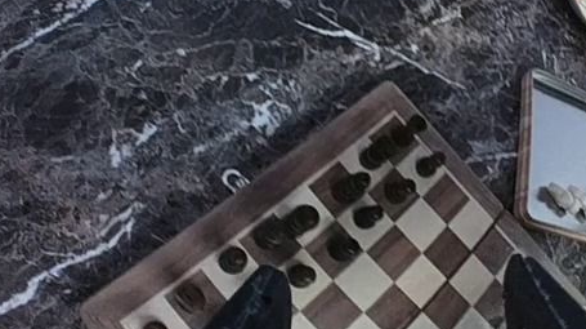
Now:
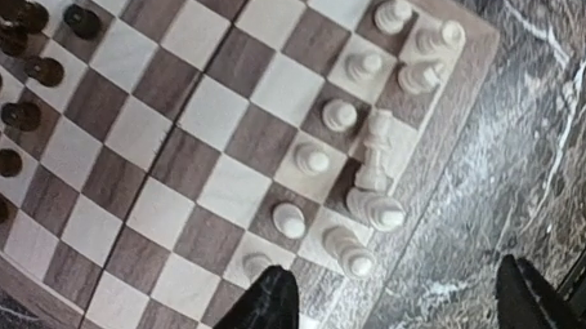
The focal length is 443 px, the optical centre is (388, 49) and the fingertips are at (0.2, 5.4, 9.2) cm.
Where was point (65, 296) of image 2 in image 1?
out of view
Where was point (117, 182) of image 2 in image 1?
out of view
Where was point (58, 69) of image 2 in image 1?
[308, 274]
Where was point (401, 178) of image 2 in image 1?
out of view
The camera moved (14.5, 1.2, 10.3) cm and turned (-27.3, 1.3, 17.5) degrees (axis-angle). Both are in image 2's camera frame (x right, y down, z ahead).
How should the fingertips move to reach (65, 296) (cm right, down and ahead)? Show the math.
Same point in image 1: out of view, so can't triangulate
Depth by eye ≈ 16.9 cm
Right of the camera ≈ -17.5 cm
Down from the camera ≈ 13.4 cm
From the fingertips = (right, down, depth) - fingertips = (-17.5, 13.4, 16.9) - (0.2, 5.4, 9.2) = (-17.7, 8.0, 7.7) cm
Between the fingers? no
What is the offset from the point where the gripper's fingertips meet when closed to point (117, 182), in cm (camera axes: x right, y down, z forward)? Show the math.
Same point in image 1: out of view, so can't triangulate
Depth by eye ≈ 19.3 cm
Right of the camera ≈ -14.0 cm
Down from the camera ≈ 6.9 cm
From the fingertips = (right, down, depth) - fingertips = (-14.0, 6.9, 19.3) - (0.2, 5.4, 9.2) = (-14.2, 1.5, 10.1) cm
Between the fingers? no
